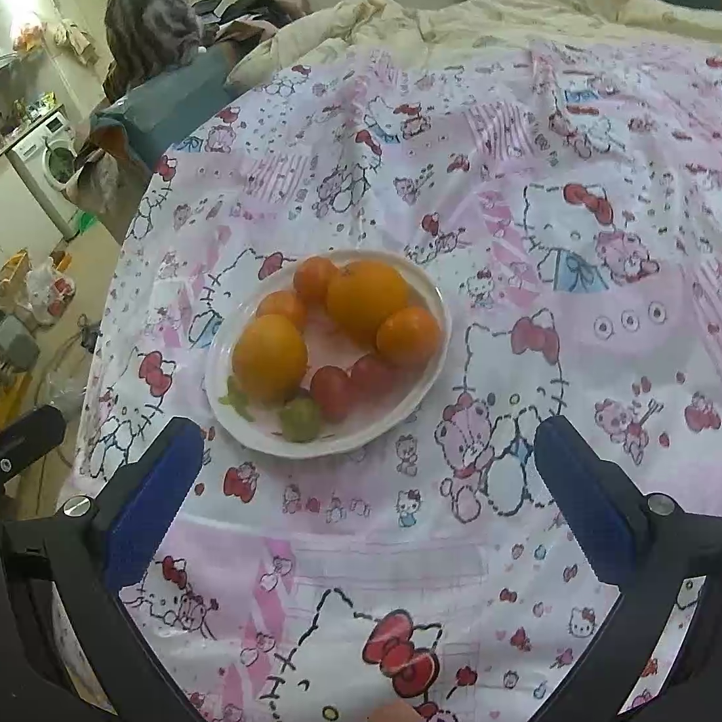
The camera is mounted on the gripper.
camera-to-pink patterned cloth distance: 0.261 metres.
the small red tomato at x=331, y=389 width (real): 0.029 metres.
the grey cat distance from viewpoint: 0.505 metres.
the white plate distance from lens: 0.329 metres.
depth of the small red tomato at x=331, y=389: 0.272 metres.
